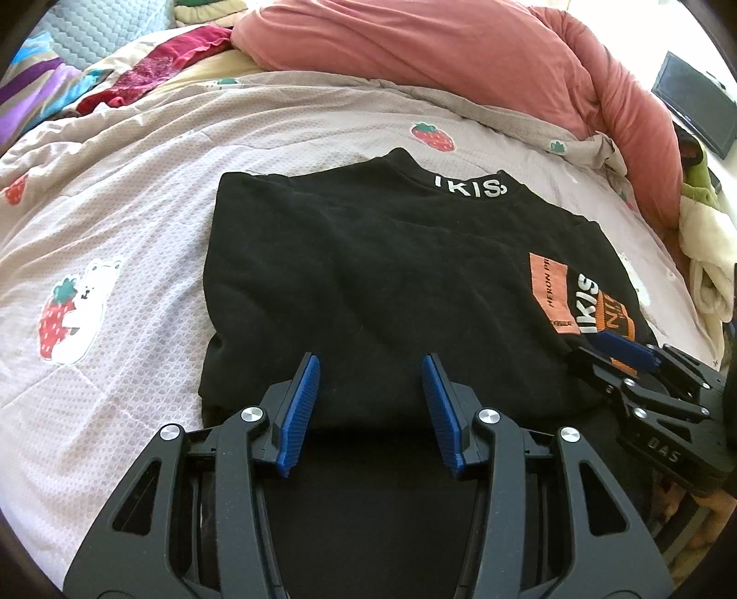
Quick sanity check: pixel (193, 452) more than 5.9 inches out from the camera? No
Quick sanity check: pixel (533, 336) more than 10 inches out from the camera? No
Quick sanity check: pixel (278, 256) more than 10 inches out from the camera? No
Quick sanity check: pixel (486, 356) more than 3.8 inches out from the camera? Yes
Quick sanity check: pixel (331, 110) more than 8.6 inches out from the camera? Yes
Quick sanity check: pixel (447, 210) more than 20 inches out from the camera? No
